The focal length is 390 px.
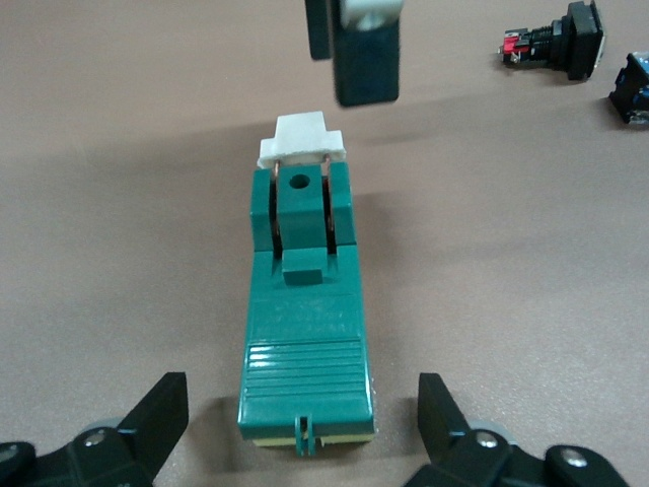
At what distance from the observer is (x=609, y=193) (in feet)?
0.679

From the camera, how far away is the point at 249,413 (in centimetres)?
12.0

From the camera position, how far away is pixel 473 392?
0.148 m

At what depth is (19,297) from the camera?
0.631ft

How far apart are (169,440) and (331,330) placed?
2.69 inches

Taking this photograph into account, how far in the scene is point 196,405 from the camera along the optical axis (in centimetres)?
15.3

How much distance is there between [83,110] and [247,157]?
15.6 cm

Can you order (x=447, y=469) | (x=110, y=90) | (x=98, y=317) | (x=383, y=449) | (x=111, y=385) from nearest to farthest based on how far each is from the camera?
1. (x=447, y=469)
2. (x=383, y=449)
3. (x=111, y=385)
4. (x=98, y=317)
5. (x=110, y=90)

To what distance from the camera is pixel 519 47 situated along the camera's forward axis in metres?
0.284

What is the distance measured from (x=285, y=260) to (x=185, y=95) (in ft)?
0.708

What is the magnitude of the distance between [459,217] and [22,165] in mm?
282

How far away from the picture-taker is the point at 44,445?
0.147 m

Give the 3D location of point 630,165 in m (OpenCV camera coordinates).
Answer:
(0.170, -0.046, 0.219)

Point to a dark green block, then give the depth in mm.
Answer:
(305, 336), 134 mm

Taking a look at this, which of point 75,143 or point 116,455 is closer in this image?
point 116,455

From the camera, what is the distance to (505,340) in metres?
0.160

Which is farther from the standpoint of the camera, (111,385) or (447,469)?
(111,385)

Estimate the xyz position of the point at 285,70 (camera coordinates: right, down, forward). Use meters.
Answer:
(-0.034, -0.143, 0.317)
